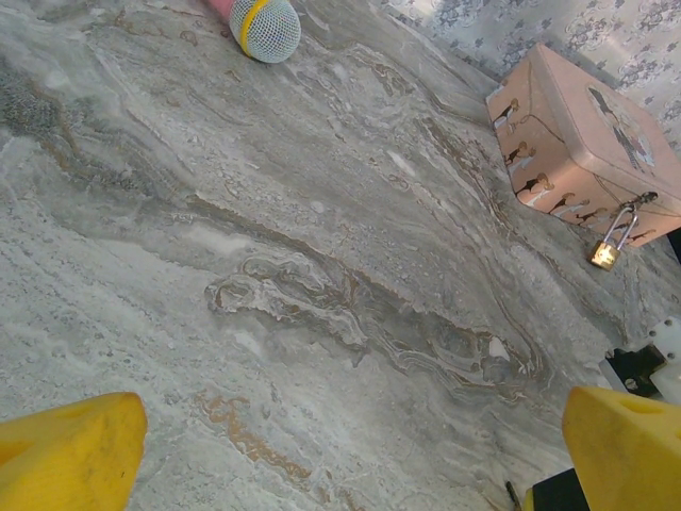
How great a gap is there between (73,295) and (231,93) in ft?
0.593

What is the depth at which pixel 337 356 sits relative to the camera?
0.819 feet

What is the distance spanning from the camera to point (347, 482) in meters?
0.218

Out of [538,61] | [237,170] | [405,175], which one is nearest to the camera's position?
[237,170]

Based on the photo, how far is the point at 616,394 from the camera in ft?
0.276

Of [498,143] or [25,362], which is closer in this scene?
[25,362]

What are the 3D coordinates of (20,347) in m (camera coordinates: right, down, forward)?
(-0.134, 0.039, 0.175)

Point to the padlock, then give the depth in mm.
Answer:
(605, 251), 456 mm

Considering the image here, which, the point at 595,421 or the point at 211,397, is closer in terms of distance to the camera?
the point at 595,421

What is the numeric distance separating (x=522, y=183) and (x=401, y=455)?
1.044 ft

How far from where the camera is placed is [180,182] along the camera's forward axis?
0.249 m

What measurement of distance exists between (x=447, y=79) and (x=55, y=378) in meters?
0.473

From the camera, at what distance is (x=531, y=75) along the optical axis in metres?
0.464

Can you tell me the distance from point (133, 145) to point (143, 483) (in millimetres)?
179

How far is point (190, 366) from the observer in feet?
0.673

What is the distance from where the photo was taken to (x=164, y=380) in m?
0.197

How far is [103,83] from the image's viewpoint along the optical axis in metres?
0.252

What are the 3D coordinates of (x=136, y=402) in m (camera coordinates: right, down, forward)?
(-0.045, 0.033, 0.092)
